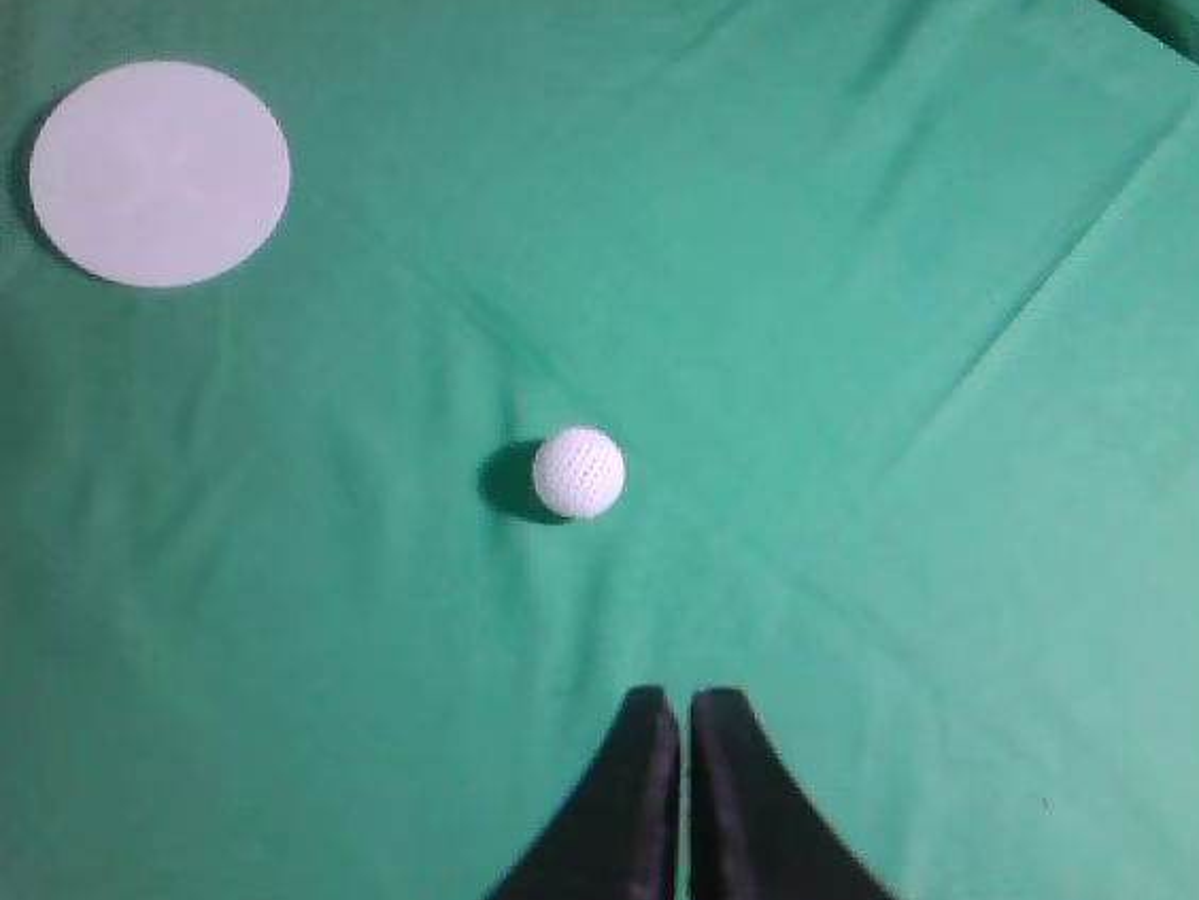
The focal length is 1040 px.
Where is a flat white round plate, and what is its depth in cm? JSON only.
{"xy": [160, 173], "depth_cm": 53.2}
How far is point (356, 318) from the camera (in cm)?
51.0
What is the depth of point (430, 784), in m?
0.43
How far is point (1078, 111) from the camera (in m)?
0.56
